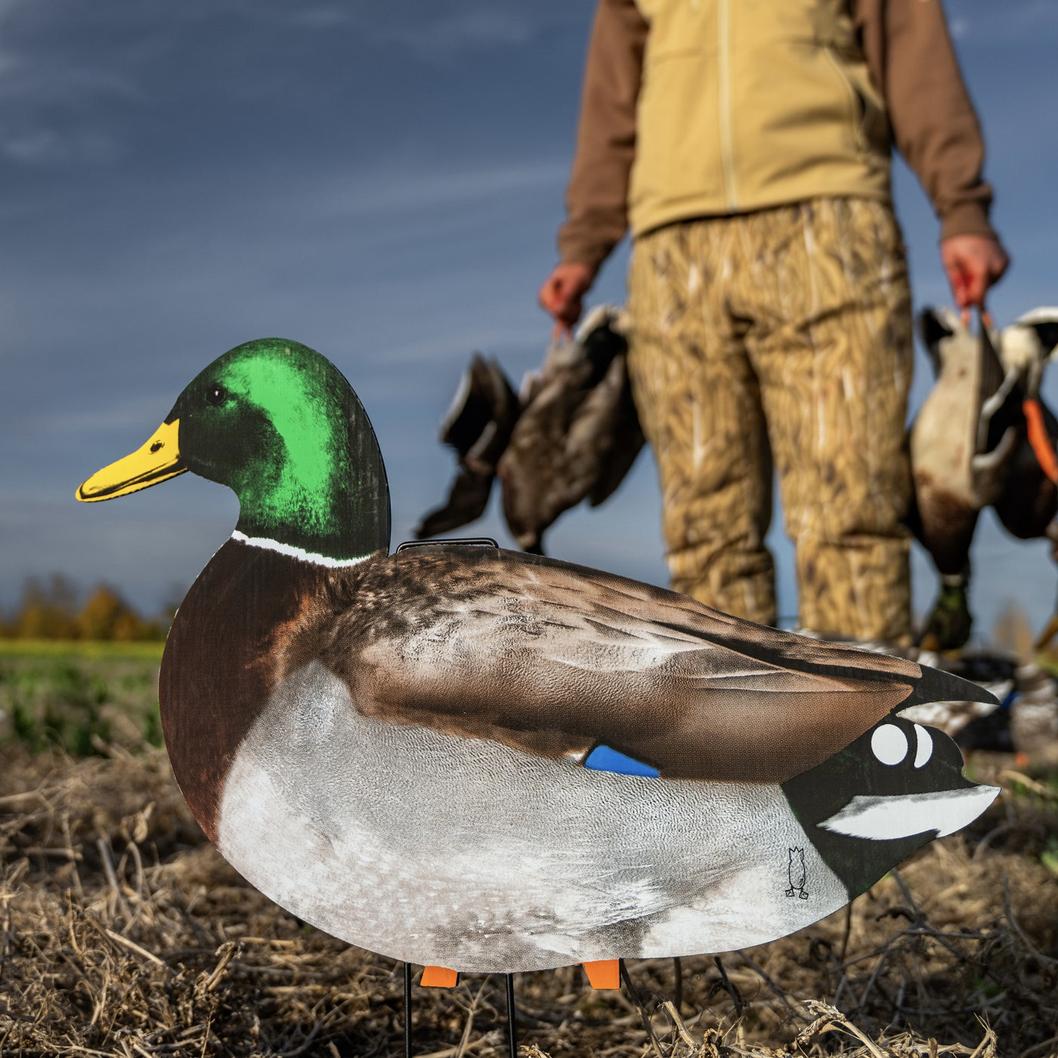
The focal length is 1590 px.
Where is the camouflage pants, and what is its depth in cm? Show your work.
Position in the image: (787, 401)
Endpoints: (756, 214), (812, 629)
Size in the image = sqrt((812 - 756)**2 + (629 - 214)**2) = 419 px
Physical size ~ 66.0 cm
Depth = focal length * physical size / size in the image = 1590 * 66.0 / 419 = 250.5 cm
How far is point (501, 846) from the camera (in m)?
1.299
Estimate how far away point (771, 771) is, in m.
1.313
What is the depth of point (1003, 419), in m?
2.552
